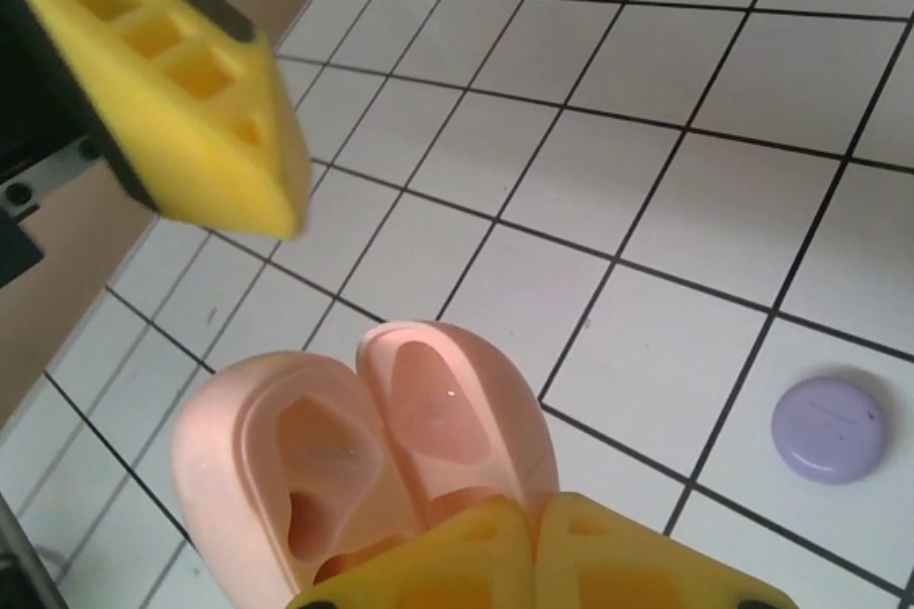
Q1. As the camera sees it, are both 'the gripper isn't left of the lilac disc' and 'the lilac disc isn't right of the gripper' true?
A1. no

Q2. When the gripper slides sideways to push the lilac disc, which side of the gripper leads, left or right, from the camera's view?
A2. right

